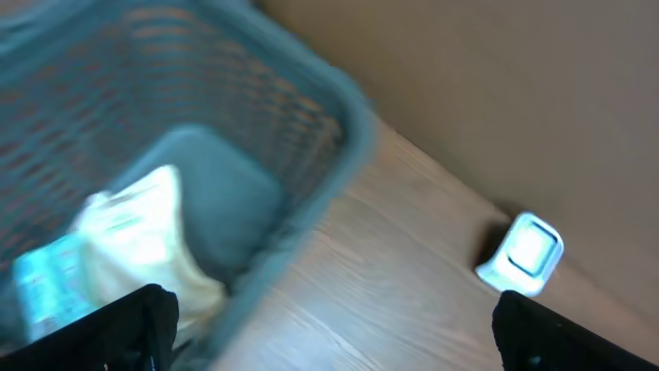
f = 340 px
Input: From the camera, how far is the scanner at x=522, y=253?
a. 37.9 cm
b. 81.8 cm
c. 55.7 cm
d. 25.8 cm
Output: c
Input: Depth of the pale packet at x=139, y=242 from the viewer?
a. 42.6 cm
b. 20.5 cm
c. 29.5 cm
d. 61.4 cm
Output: a
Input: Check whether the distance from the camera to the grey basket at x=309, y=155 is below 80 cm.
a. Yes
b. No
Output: a
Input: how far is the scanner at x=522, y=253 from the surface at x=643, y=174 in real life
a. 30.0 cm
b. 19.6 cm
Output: b
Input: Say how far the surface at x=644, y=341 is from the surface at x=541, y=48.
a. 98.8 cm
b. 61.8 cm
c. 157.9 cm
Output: b
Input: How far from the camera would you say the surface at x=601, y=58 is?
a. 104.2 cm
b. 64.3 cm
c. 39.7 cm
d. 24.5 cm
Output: c
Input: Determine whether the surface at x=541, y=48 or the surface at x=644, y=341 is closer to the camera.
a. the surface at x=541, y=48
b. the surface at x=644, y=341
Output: a
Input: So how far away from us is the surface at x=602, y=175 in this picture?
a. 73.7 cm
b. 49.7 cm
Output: b
